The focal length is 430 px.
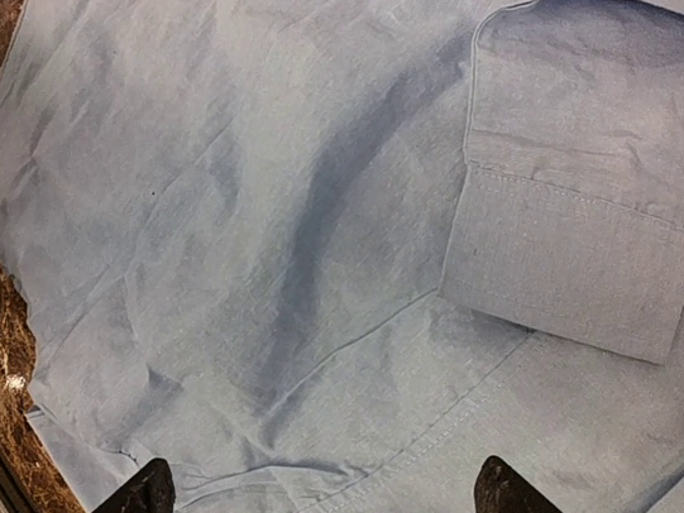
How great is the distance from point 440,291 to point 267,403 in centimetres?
9.7

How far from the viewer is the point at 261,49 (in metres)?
0.221

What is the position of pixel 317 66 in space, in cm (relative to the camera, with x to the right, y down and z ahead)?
(-1.2, -9.7, 20.7)

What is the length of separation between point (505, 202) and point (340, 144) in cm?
7.8

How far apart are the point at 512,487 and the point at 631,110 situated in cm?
18.1

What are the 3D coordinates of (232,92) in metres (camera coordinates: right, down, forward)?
(-0.060, -0.091, 0.223)

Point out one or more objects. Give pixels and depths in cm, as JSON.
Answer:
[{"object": "folded-in sleeve cuff", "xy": [575, 252], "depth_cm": 16.8}, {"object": "cloth", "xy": [247, 214], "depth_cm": 20.8}]

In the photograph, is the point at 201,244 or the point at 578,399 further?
the point at 201,244

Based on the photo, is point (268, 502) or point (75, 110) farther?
point (75, 110)

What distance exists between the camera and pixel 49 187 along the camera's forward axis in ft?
0.892

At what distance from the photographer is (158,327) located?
22.1 centimetres

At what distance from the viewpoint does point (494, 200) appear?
0.176 m

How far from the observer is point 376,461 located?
0.187m

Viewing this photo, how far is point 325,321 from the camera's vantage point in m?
0.193

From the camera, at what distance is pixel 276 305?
198 millimetres

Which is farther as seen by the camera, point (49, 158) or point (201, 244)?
point (49, 158)

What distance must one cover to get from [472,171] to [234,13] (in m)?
0.174

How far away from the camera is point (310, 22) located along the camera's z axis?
0.702 ft
